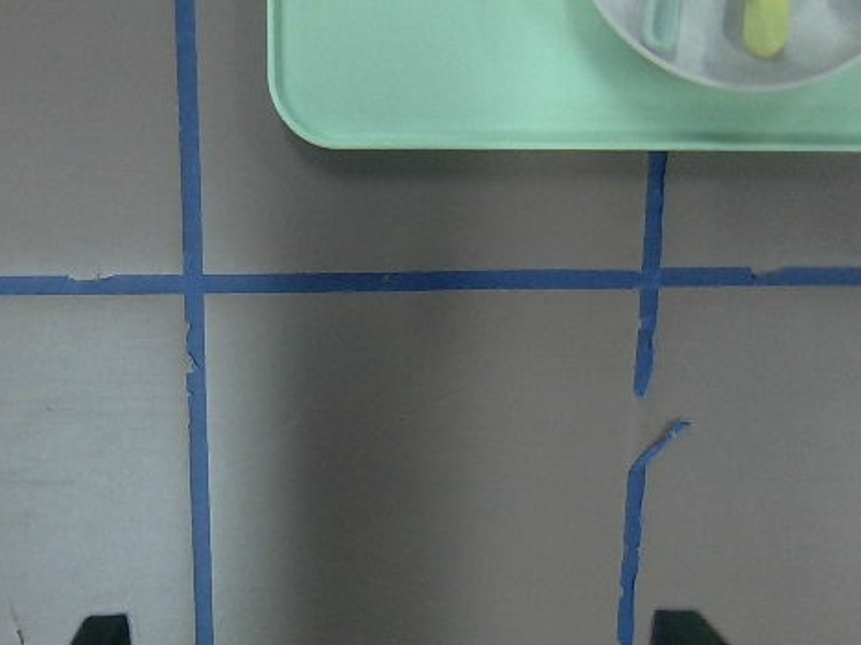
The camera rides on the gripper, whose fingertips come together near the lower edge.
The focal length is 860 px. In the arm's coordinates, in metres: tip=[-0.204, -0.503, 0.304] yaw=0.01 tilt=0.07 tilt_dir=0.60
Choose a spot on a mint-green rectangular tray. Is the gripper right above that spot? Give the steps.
Mint-green rectangular tray: pixel (378, 67)
Spot straight below the gripper: (330, 401)
Gap right in the image: about 0.027 m
Gap up in the image: about 0.167 m
Image right, in the arm's axes = (cos(yaw), sin(yaw)) = (cos(0.01), sin(0.01)) = (1.000, 0.010)
Image up, in the arm's axes = (-sin(yaw), cos(yaw)) = (-0.010, 1.000)
Move = gap right * image right + gap up * image up = 0.027 * (1.000, 0.010) + 0.167 * (-0.010, 1.000) = (0.025, 0.167) m
Goal = tip + move = (-0.204, -0.503) + (0.025, 0.167) = (-0.179, -0.336) m
Distance to move = sqrt(0.025^2 + 0.167^2) = 0.169 m
Lined up (within 0.02 m)? 0.169 >= 0.02, so no
